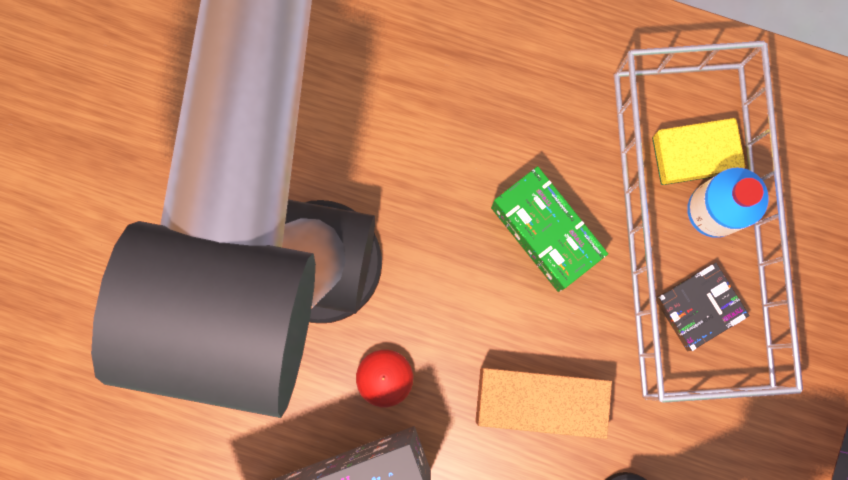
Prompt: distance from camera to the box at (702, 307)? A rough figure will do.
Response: 1.3 meters

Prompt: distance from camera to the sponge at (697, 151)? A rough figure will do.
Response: 1.3 meters

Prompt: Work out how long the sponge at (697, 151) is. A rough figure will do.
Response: 0.1 meters

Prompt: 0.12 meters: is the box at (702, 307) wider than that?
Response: No

